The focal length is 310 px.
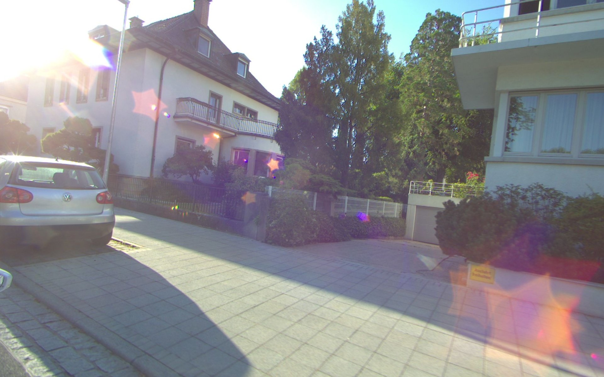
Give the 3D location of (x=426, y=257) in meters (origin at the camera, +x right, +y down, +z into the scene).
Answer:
(3.25, 1.54, 8.21)

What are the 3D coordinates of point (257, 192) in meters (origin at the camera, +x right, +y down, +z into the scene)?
(-1.15, -0.11, 7.75)

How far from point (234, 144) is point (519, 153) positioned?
1617 centimetres

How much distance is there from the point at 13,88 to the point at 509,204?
143 feet

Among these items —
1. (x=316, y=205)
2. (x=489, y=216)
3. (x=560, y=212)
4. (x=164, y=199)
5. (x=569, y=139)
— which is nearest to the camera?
(x=489, y=216)

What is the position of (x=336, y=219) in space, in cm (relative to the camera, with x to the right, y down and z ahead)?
(112, 72, 1053)

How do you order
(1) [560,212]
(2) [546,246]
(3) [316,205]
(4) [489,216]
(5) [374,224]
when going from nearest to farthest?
(2) [546,246], (4) [489,216], (1) [560,212], (3) [316,205], (5) [374,224]

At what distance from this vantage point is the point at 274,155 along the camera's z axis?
68.8 ft

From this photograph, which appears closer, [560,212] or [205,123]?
[560,212]

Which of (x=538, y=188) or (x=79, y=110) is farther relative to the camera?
(x=79, y=110)

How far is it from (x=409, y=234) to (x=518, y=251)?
15.4m

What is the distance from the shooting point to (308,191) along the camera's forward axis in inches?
391

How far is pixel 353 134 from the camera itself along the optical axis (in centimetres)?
1552

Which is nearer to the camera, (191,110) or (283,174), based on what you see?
(283,174)

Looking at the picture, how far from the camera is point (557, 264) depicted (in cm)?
464

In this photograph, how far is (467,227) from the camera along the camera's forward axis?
5329 millimetres

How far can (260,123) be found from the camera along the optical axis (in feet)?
66.8

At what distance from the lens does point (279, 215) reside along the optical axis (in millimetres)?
7241

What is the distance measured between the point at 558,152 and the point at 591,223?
2.95m

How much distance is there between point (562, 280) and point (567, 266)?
0.22 meters

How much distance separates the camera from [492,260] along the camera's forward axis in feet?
17.4

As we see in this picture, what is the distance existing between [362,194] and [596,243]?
1290cm

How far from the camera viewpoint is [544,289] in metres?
4.78
